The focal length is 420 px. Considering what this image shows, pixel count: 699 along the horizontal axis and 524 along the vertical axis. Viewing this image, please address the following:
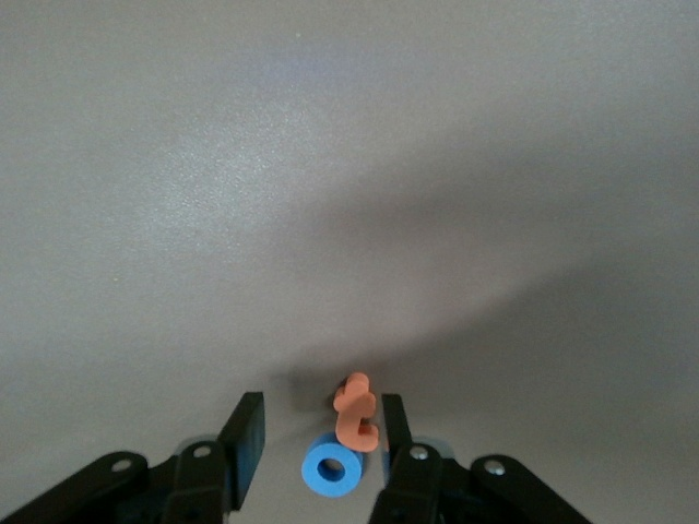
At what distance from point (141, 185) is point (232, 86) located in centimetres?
5.3

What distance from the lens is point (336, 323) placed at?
171 mm

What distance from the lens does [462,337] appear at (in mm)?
169

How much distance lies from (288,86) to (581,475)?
19.7 cm

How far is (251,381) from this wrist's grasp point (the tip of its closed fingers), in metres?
0.036

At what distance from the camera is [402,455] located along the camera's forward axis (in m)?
0.115

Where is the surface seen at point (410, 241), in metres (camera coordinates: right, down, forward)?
(0.022, -0.008, 0.164)

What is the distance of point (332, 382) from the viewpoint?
0.576 feet

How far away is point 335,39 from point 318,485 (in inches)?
6.94

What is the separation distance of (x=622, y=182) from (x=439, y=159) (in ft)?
0.223

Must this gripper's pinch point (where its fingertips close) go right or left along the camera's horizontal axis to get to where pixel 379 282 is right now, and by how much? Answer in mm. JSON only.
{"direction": "right", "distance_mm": 22}

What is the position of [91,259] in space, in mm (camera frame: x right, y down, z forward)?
(-108, -2, 174)

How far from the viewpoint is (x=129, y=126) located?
164 millimetres

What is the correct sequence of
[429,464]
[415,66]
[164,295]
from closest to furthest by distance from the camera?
1. [429,464]
2. [415,66]
3. [164,295]

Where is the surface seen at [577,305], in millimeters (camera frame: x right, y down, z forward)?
(88, 16, 164)

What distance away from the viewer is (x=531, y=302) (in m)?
0.165

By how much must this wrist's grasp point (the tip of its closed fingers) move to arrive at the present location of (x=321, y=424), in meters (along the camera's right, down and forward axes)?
(-0.002, 0.008, 0.015)

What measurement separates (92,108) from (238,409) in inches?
5.06

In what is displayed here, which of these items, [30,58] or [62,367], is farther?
[62,367]

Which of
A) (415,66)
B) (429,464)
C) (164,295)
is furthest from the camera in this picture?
(164,295)

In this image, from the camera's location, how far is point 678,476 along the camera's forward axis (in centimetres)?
17.3

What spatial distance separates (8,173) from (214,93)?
9.2cm

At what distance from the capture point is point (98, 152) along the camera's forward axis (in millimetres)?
166

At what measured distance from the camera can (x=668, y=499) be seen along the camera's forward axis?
17.5 cm

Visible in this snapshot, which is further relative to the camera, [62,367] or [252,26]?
[62,367]

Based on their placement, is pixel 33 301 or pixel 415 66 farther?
pixel 33 301

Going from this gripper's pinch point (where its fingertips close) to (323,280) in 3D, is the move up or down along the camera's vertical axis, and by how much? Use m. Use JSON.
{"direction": "up", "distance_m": 0.053}
